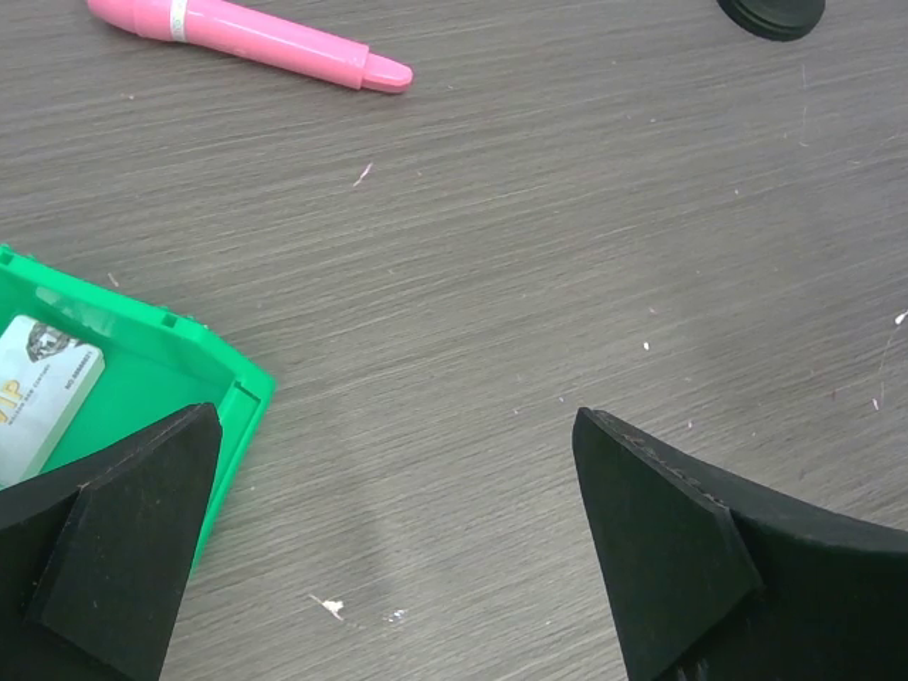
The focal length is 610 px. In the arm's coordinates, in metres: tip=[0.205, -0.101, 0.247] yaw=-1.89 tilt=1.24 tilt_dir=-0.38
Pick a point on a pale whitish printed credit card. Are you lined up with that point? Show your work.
Pale whitish printed credit card: at (2, 426)
Where the gripper would land, going straight down: (337, 511)
Offset right in the picture ≈ -0.188 m
Offset up in the picture ≈ 0.042 m
Picture right, in the arm's axes = (cos(yaw), sin(yaw)) = (cos(-1.89), sin(-1.89)) = (-0.314, -0.949)
Picture up, in the arm's axes = (-sin(yaw), cos(yaw)) = (0.949, -0.314)
Move = offset right · picture right + offset up · picture up = -0.188 · (-0.314, -0.949) + 0.042 · (0.949, -0.314) = (0.099, 0.165) m
Goal = tip + move = (0.205, -0.101) + (0.099, 0.165) = (0.304, 0.064) m
Length of the move = √(0.099² + 0.165²) = 0.192 m
Lined up (within 0.02 m)? 0.192 ≥ 0.02, so no
